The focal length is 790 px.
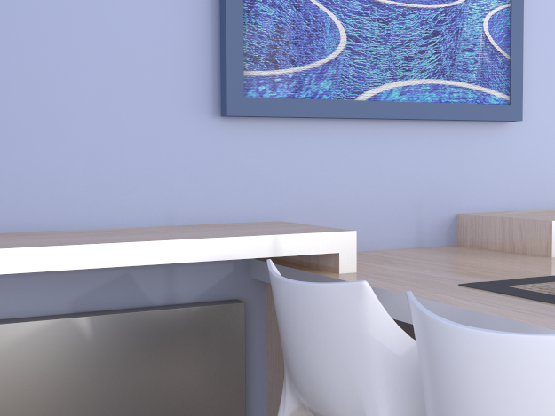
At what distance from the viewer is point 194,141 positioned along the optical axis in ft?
8.37

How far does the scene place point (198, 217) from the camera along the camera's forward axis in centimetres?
257

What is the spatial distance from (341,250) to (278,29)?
80 cm

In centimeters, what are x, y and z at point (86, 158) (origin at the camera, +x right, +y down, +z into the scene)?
(-59, -15, 239)

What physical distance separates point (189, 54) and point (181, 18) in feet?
0.39

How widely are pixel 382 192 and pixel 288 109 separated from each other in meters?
0.52

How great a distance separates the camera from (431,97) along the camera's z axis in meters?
2.91

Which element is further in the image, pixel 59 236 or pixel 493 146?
pixel 493 146

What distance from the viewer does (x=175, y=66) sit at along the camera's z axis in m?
2.51

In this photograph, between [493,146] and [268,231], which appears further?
[493,146]

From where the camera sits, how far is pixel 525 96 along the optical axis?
3214 mm

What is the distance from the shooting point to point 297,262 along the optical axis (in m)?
2.50

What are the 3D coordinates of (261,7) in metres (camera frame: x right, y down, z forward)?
(-0.05, -0.65, 2.57)

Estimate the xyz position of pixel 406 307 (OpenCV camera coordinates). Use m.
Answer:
(0.31, 0.24, 1.92)

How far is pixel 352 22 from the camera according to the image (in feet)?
8.97

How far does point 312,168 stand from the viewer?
2.77 m

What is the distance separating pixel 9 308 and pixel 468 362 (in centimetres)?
149

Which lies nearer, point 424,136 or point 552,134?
point 424,136

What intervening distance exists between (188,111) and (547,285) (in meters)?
1.20

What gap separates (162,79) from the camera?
8.17ft

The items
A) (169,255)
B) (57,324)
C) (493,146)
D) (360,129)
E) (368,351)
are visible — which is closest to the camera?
(368,351)

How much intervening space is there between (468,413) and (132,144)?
1463mm

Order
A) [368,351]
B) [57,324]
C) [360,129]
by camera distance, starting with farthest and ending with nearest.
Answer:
[360,129] > [57,324] > [368,351]
